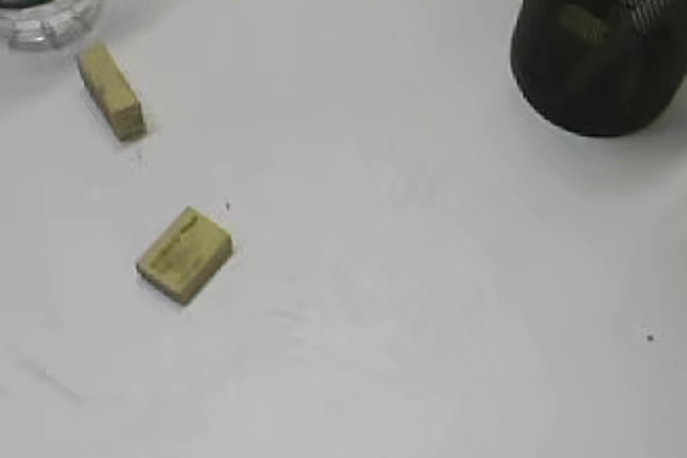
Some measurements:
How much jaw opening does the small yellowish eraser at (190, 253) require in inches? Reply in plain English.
The estimated width of the small yellowish eraser at (190, 253) is 1.3 inches.
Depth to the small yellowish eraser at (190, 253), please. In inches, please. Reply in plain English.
The z-distance from the camera to the small yellowish eraser at (190, 253) is 15.4 inches.
